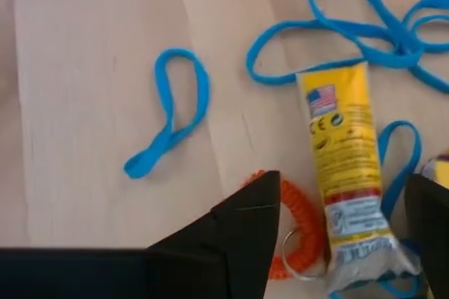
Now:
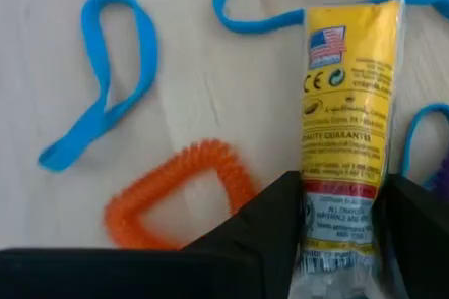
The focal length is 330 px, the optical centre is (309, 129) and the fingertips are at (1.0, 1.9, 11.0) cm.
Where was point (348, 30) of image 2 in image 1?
[337, 86]
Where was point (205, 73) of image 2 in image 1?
[243, 111]
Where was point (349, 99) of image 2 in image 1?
[350, 131]
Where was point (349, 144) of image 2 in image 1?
[357, 162]
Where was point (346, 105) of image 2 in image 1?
[349, 136]
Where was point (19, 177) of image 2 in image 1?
[107, 182]
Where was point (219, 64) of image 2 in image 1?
[253, 106]
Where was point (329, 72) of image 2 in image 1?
[329, 117]
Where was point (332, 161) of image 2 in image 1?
[347, 176]
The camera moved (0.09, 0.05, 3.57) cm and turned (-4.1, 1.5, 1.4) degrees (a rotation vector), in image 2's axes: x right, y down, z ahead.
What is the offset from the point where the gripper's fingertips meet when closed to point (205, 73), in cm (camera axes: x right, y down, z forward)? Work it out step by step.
Same point in image 1: (243, 111)
Lens distortion: small
Corrected for the turn = (243, 111) rotated by (4.1, -1.5, -1.4) degrees = (233, 89)
Parallax in x = 233 − 205 = 28 px
Pixels from centre = 233 − 309 = -76 px
Depth = (focal length × move right − pixels from centre × move ahead) / parallax = (330 × 0.09 − (-76) × 3.57) / 28 = (29.7 − (-271.32)) / 28 = 301.02 / 28 = 10.8 cm
Right of the camera = (x − centre x) × depth / focal length = (205 − 309) × 10.8 / 330 = -3.4 cm
Down from the camera = (y − centre y) × depth / focal length = (73 − 129) × 10.8 / 330 = -1.8 cm
From the fingertips = (right, down, depth) − fingertips = (-3.4, -1.8, 10.8) − (1.0, 1.9, 11.0) = (-4.4, -3.7, -0.2) cm
Would closing now pinch that exact spot? no
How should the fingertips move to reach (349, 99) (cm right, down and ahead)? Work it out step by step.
Same point in image 1: (350, 131)
Lens distortion: small
Corrected for the turn = (350, 131) rotated by (4.1, -1.5, -1.4) degrees = (341, 106)
Parallax in x = 341 − 349 = -8 px, too small to triangulate
Depth by eye ≈ 9.3 cm
Right of the camera = (x − centre x) × depth / focal length = (349 − 309) × 9.3 / 330 = 1.1 cm
Down from the camera = (y − centre y) × depth / focal length = (99 − 129) × 9.3 / 330 = -0.8 cm
From the fingertips = (right, down, depth) − fingertips = (1.1, -0.8, 9.3) − (1.0, 1.9, 11.0) = (0.1, -2.7, -1.7) cm
Would closing now pinch that exact spot? no
